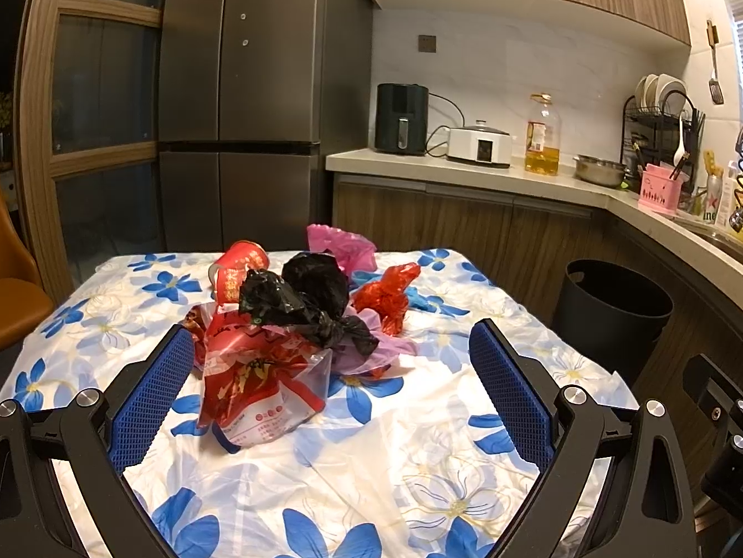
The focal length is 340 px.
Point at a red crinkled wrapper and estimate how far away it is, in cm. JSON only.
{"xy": [386, 296], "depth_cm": 39.6}
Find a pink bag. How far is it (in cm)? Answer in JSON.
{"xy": [339, 243], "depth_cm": 54.0}
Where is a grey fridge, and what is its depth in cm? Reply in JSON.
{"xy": [248, 74], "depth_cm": 101.0}
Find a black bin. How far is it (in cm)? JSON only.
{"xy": [614, 309], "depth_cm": 33.8}
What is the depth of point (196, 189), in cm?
122.0
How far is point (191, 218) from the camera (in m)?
1.271
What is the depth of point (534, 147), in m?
1.178
